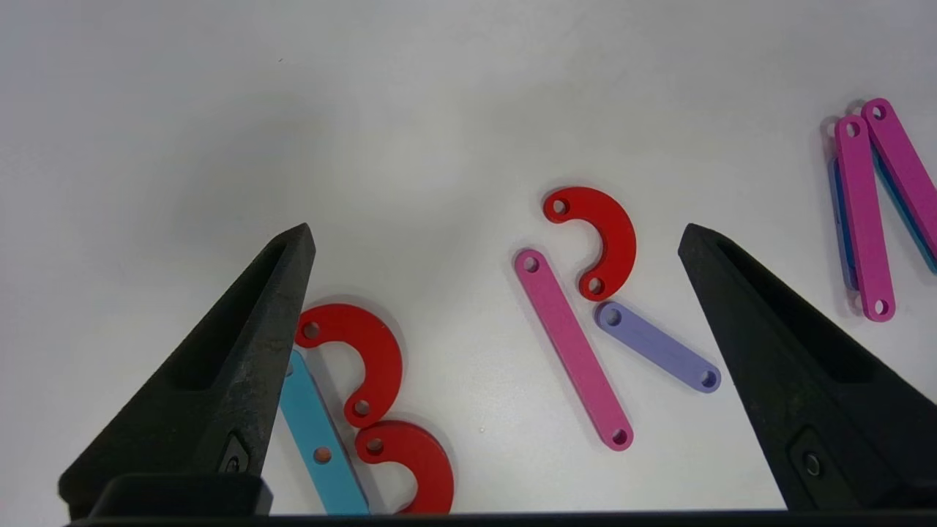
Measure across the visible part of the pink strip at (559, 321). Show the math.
Real size ≈ 13.2 cm
Edges: (523, 250), (624, 448)
Size in pixels = √((624 - 523)² + (448 - 250)²) = 222 px
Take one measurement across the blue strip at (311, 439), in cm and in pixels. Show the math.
Real size ≈ 2.1 cm
Edges: (297, 446), (334, 430)
Size in pixels = √((334 - 297)² + (446 - 430)²) = 40 px
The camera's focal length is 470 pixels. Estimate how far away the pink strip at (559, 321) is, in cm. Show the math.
Depth = focal length · real size / size in pixels = 470 · 13.2 / 222 = 27.9 cm
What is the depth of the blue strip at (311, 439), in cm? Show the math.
Depth = focal length · real size / size in pixels = 470 · 2.1 / 40 = 24.7 cm
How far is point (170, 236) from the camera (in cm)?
25.4
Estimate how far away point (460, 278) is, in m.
0.271
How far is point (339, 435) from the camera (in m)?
0.258
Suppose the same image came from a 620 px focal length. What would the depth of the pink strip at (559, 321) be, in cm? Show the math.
Depth = focal length · real size / size in pixels = 620 · 13.2 / 222 = 36.9 cm
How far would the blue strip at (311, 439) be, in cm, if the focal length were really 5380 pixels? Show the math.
Depth = focal length · real size / size in pixels = 5380 · 2.1 / 40 = 282.4 cm
